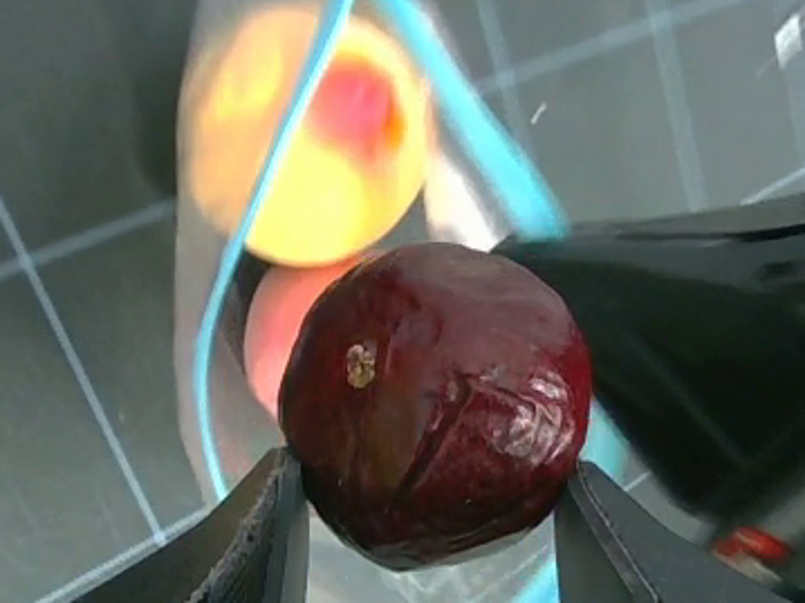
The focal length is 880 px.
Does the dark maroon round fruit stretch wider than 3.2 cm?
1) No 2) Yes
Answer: 2
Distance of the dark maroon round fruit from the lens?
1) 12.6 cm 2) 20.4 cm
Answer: 1
